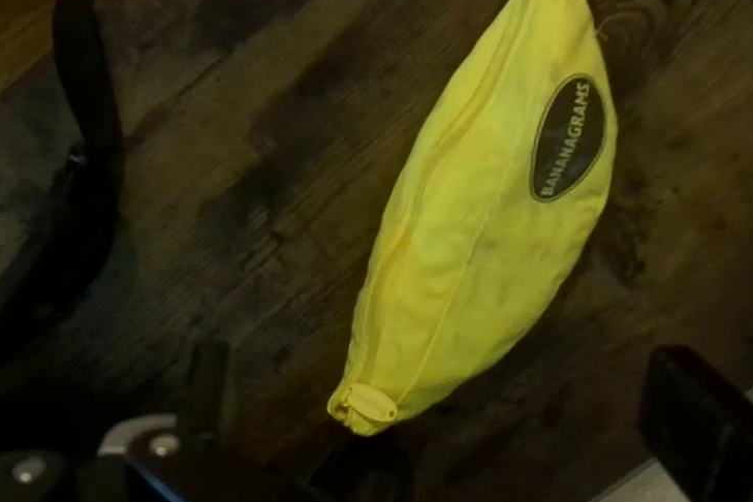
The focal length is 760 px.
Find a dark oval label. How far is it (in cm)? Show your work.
Position in the image: (571, 131)
Opposite edges: (555, 199), (585, 77)
Span in the image = √((585 - 555)² + (199 - 77)²) = 126 px
True span ≈ 4.9 cm
Distance from the camera = focal length · true span / span in the image = 760 · 4.9 / 126 = 29.6 cm
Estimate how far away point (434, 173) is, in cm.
32.0
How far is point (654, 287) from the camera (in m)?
0.382
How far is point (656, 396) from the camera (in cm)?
15.7
